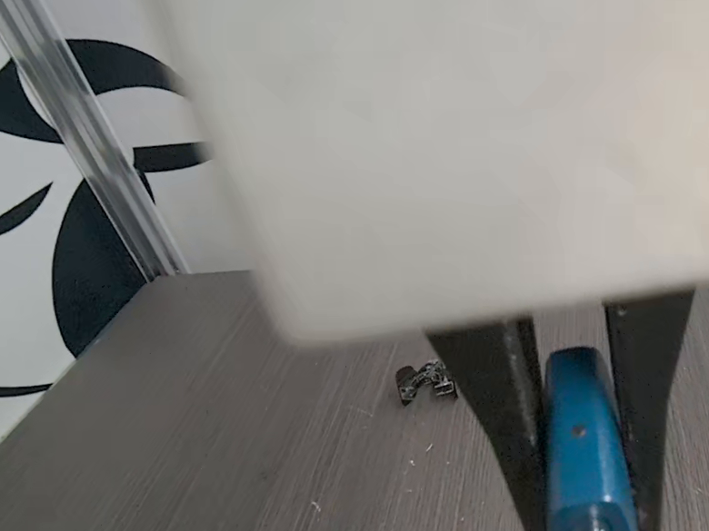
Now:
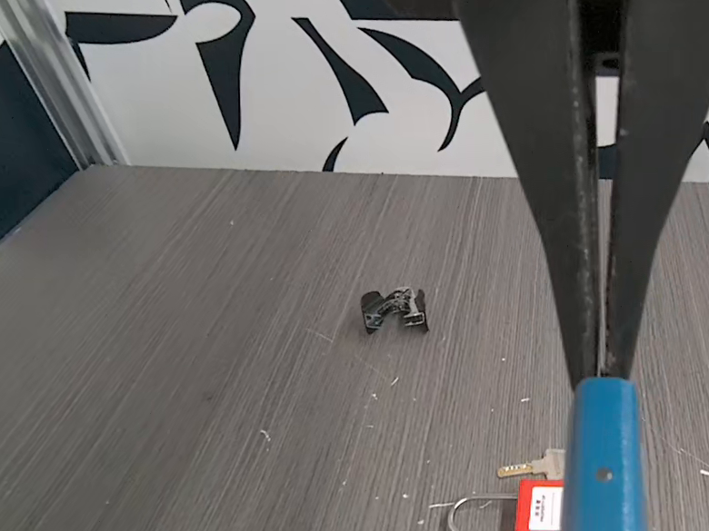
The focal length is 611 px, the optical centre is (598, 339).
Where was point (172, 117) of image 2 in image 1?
[224, 227]
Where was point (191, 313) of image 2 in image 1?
[247, 401]
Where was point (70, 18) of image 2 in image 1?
[137, 153]
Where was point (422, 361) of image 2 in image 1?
[453, 427]
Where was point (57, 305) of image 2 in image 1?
[132, 404]
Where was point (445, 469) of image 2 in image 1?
[478, 525]
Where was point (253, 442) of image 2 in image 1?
[305, 513]
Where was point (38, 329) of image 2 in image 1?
[117, 427]
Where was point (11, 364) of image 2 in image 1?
[95, 460]
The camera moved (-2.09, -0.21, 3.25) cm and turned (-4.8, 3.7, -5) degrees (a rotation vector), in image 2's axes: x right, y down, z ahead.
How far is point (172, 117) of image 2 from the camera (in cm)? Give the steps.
In image 1: (224, 227)
Lens distortion: small, but non-square pixels can throw off triangulation
Depth ≈ 67.9 cm
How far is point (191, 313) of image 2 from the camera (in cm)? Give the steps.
In image 1: (247, 401)
Lens distortion: small
Corrected for the turn = (247, 401) rotated by (4.8, -3.7, 5) degrees = (192, 317)
Shift in y = 317 - 313 = 4 px, too small to triangulate
Depth ≈ 49.6 cm
